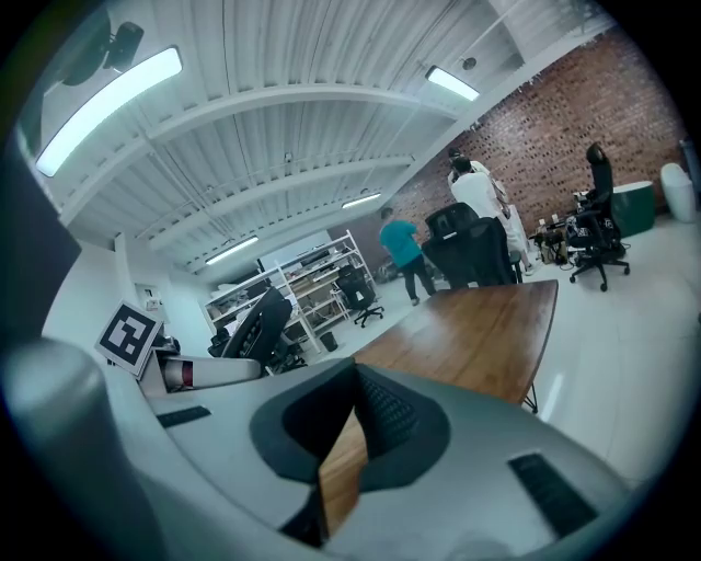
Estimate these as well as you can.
What depth does the camera see the spot at pixel 349,133 at (meters)? Format: JSON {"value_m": 1.85}
the depth at the spot at pixel 452,261 (meters)? Format: JSON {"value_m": 0.94}
Depth of the table from the viewer (meters)? Format: JSON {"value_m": 0.38}
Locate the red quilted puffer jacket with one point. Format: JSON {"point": null}
